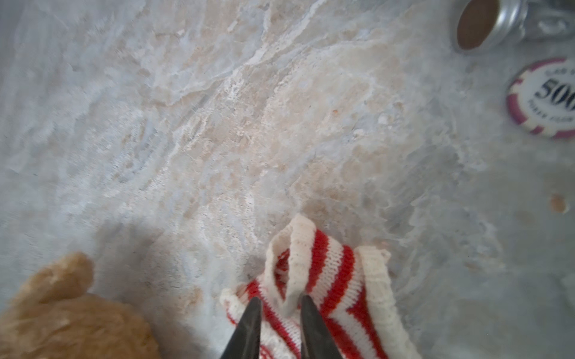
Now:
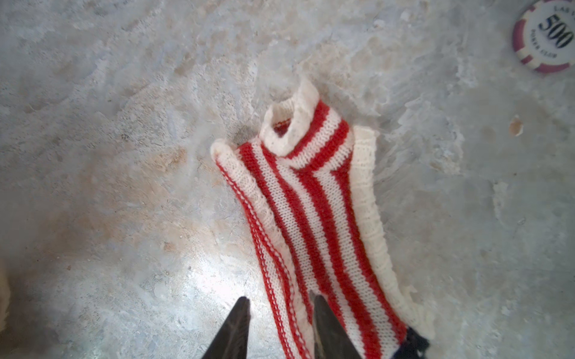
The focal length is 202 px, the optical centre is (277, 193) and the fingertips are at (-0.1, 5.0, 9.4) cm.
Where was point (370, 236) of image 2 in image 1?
out of view
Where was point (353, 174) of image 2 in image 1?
[373, 312]
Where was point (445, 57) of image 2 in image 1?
[439, 148]
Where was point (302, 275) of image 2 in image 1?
out of view
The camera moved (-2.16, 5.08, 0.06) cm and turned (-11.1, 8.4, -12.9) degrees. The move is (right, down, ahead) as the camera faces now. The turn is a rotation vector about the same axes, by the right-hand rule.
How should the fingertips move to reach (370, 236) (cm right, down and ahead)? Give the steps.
Match in image 1: out of view, so can't triangulate
Estimated depth ≈ 11.4 cm
Right of the camera = (x - centre x) * depth / focal length = (370 - 277) * 11.4 / 202 = 5.2 cm
Down from the camera = (y - centre y) * depth / focal length = (236 - 193) * 11.4 / 202 = 2.4 cm
From the fingertips = (right, down, depth) - fingertips = (5.2, 2.4, 11.4) - (-0.1, 5.0, 9.4) = (5.3, -2.6, 2.0) cm
Is that point where the fingertips would close? no
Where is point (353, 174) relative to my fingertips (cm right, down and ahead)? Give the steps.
Match in image 1: (373, 312)
Lens distortion: small
Without the rotation = (373, 312) rotated by (11.1, -8.4, 12.9) degrees = (312, 273)
Disparity in y = 273 - 174 = 99 px
Pixels from centre = 273 - 193 = 80 px
Depth = (focal length * move down - pixels from centre * move ahead) / disparity = (202 * 5.08 - 80 * 0.06) / 99 = (1026.16 - 4.8) / 99 = 1021.36 / 99 = 10.3 cm
Right of the camera = (x - centre x) * depth / focal length = (353 - 277) * 10.3 / 202 = 3.9 cm
Down from the camera = (y - centre y) * depth / focal length = (174 - 193) * 10.3 / 202 = -1.0 cm
From the fingertips = (right, down, depth) - fingertips = (3.9, -1.0, 10.3) - (-0.1, 5.0, 9.4) = (4.0, -6.0, 0.9) cm
Is that point where the fingertips would close? no
